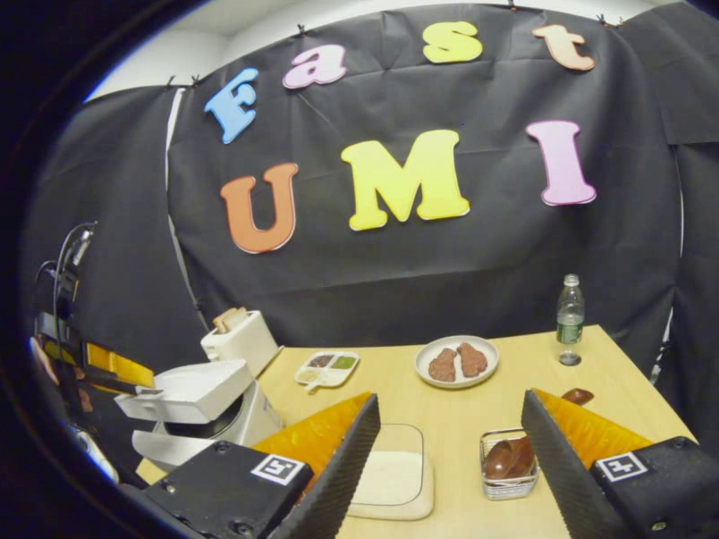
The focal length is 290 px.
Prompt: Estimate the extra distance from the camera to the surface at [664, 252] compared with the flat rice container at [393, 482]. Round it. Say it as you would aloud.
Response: Twenty-one centimetres

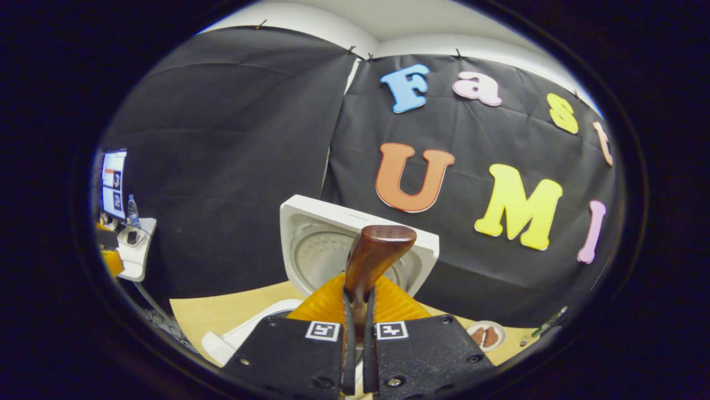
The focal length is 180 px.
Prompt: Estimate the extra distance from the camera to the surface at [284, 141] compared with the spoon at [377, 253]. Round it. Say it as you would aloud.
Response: Sixty-seven centimetres

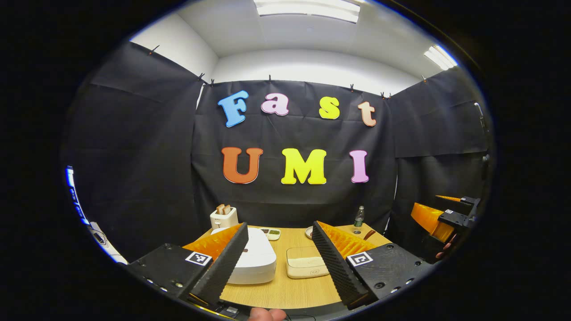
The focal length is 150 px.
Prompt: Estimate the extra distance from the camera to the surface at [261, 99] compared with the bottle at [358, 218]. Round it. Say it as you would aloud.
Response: Thirty centimetres

